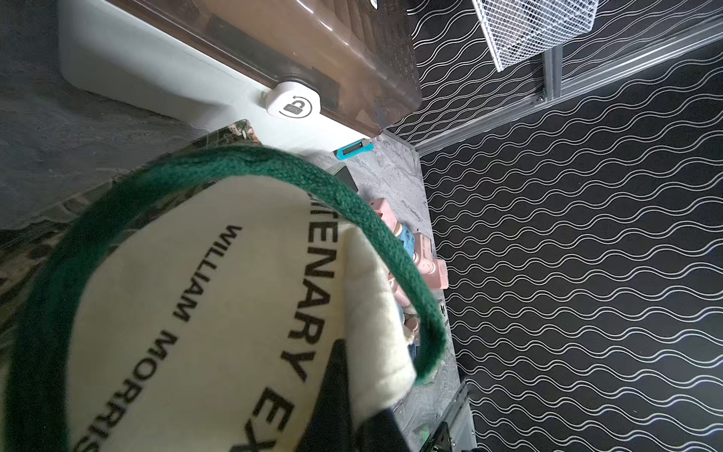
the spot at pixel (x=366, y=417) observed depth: 6.3 cm.
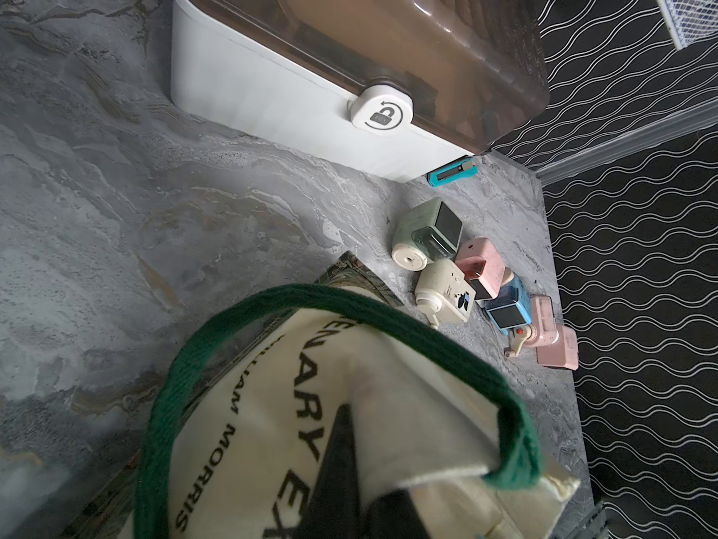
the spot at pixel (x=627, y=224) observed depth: 67.6 cm.
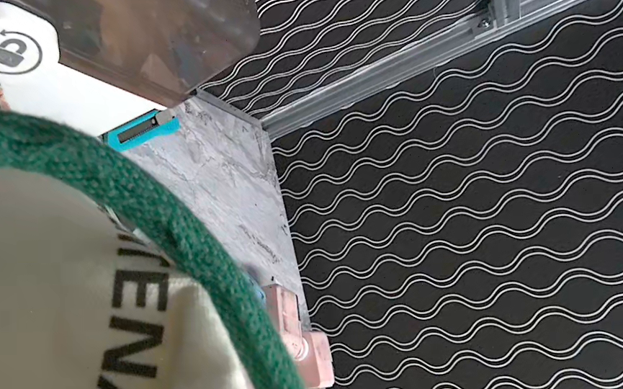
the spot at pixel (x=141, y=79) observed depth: 33.0 cm.
